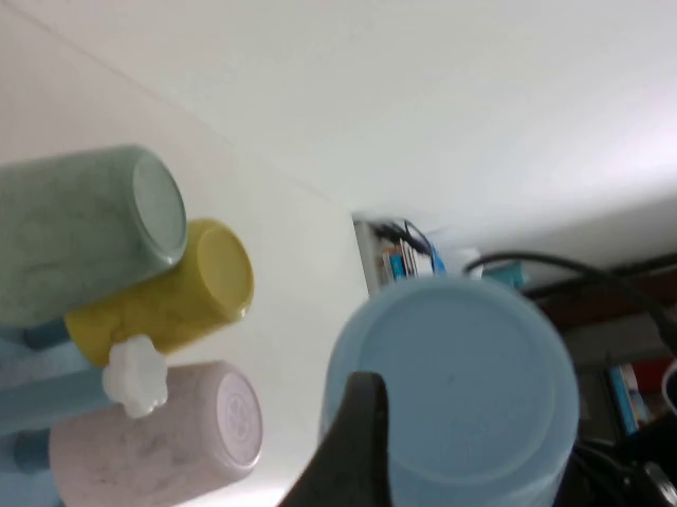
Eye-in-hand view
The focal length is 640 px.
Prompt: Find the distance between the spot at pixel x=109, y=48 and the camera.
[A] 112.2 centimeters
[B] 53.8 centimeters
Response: B

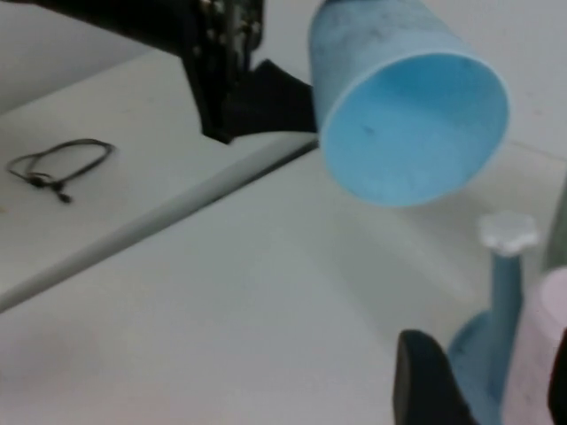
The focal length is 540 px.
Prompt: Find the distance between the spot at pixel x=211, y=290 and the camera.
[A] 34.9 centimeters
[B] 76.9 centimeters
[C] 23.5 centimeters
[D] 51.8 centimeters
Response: D

